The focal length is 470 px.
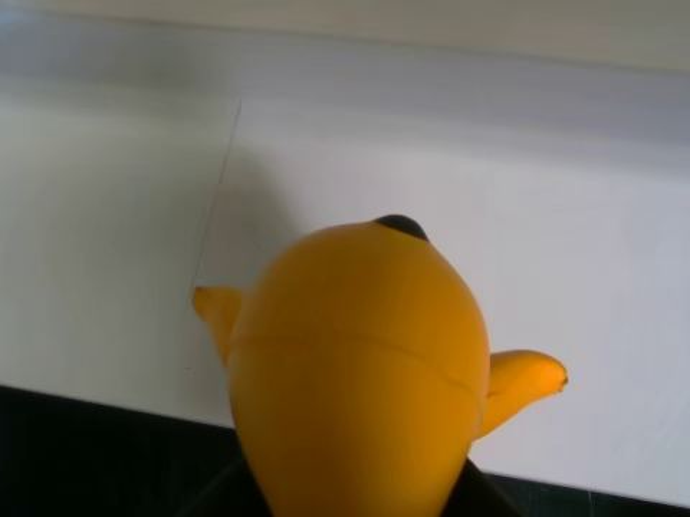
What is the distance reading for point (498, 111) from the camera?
0.756 ft

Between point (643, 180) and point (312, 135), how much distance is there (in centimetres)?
15.3

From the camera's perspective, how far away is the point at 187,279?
203 mm

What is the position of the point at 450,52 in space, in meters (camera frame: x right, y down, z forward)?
(0.054, -0.107, 0.243)

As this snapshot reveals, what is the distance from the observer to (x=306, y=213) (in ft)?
0.699

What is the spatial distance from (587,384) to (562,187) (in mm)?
87

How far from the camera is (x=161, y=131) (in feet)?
0.757

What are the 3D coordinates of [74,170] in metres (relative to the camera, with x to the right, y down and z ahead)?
(-0.135, -0.044, 0.224)

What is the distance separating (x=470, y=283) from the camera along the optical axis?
200 mm

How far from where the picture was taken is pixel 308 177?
0.220 meters

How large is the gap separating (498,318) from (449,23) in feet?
0.471

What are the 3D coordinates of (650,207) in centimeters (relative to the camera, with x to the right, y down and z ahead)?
(13.5, -2.3, 21.1)

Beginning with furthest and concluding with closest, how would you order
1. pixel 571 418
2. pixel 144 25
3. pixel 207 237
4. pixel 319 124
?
1. pixel 144 25
2. pixel 319 124
3. pixel 207 237
4. pixel 571 418

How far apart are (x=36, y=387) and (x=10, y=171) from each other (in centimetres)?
11.2

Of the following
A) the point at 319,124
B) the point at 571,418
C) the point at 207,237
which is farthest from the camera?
the point at 319,124

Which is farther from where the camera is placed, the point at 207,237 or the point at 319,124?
the point at 319,124

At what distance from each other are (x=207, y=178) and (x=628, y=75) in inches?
8.42

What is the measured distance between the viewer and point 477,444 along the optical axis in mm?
178

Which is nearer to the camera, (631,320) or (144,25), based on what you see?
(631,320)

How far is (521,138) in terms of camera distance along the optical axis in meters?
0.225

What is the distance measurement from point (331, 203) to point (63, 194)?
13.1 centimetres

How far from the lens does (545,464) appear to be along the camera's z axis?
17.5 centimetres

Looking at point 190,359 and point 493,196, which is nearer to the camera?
point 190,359
